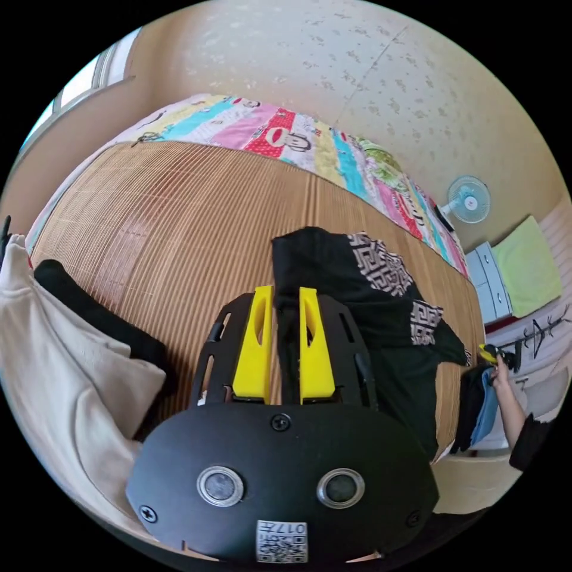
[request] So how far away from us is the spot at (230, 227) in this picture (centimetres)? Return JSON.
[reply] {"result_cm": 23.9}
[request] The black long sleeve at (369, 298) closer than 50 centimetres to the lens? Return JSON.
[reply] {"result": true}
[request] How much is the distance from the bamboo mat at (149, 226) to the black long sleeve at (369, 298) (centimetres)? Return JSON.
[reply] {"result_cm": 37.6}
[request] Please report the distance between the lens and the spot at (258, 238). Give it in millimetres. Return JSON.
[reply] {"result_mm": 246}
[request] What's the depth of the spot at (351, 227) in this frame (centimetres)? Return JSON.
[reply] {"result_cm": 33.9}
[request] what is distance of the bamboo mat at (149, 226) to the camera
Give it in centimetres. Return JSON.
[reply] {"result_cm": 19.4}
